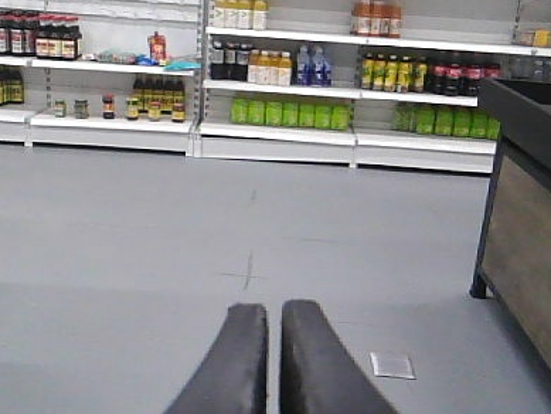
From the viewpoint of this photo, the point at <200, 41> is 13.4 ft away.
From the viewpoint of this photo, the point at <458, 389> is 6.3 ft away.
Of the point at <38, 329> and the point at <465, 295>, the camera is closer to the point at <38, 329>.
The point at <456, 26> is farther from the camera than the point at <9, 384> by 7.4 ft.
